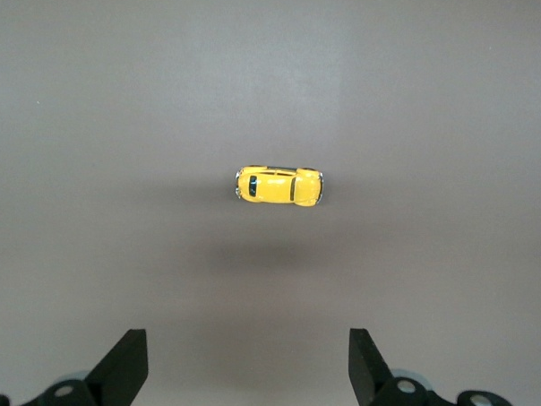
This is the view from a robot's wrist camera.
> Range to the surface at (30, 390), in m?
Around 0.522 m
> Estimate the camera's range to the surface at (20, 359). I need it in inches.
Around 20.1 in
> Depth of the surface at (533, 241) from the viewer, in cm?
Around 47.9 cm
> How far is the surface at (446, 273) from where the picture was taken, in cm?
Around 48.8 cm
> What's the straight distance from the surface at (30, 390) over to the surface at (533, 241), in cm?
Around 76.9 cm
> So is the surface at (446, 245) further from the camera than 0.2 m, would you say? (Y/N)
Y
